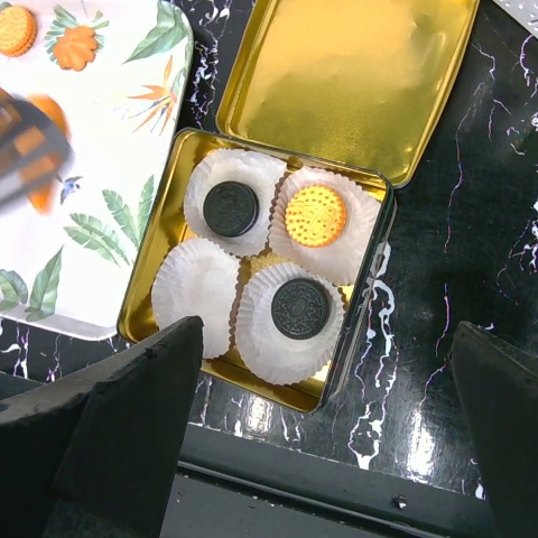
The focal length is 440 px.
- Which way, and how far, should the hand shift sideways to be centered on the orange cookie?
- 7 mm left
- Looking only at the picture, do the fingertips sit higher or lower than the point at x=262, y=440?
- Higher
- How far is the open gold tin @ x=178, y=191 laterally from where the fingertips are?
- 116 mm left
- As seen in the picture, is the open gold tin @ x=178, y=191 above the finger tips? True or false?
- True
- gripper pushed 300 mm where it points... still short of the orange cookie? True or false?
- False
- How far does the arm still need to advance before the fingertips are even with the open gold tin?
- 196 mm
